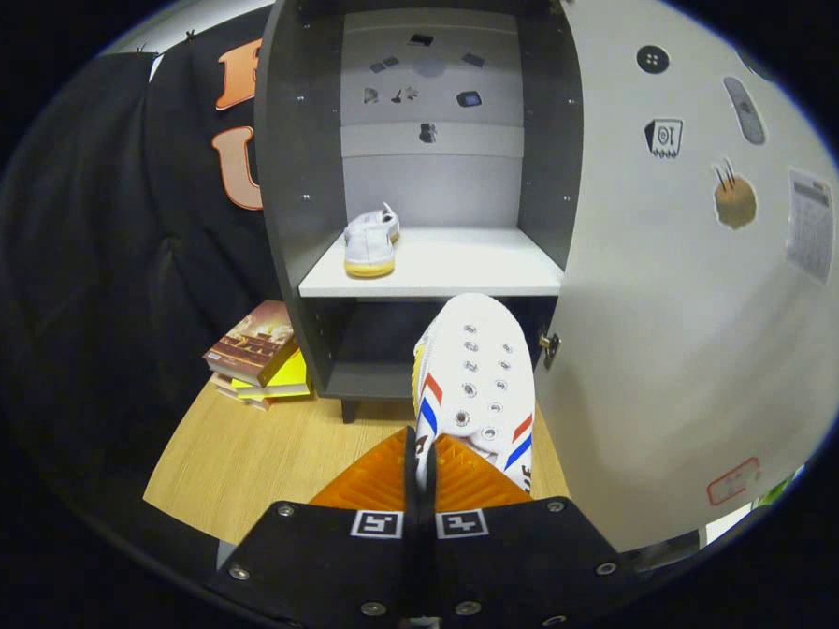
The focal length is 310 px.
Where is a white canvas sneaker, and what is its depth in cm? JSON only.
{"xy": [369, 257], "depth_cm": 33.2}
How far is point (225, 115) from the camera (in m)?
0.51
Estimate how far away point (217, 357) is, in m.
0.48
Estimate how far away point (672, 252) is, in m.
0.16
